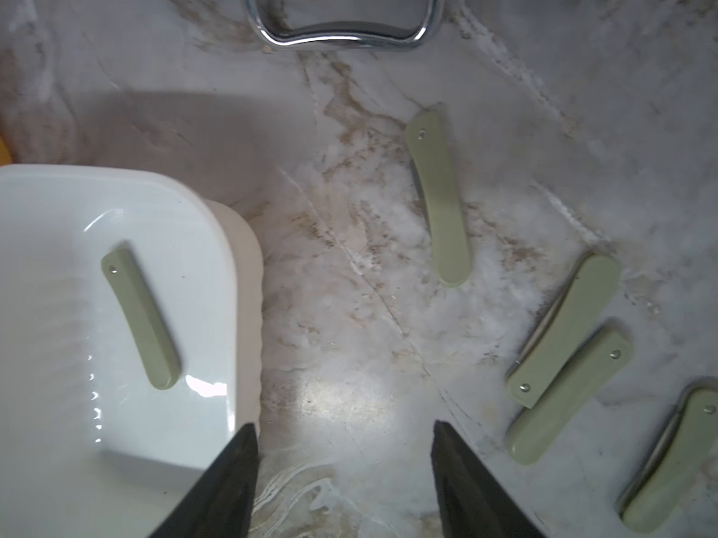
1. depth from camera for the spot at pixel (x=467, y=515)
Approximately 7.2 centimetres
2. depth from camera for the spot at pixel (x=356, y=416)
Approximately 21.9 centimetres
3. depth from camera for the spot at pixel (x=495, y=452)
Approximately 21.6 centimetres
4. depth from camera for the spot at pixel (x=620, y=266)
Approximately 19.2 centimetres
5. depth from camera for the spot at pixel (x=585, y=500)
Approximately 21.6 centimetres
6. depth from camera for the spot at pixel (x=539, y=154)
Approximately 18.6 centimetres
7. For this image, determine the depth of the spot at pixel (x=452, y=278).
Approximately 19.4 centimetres
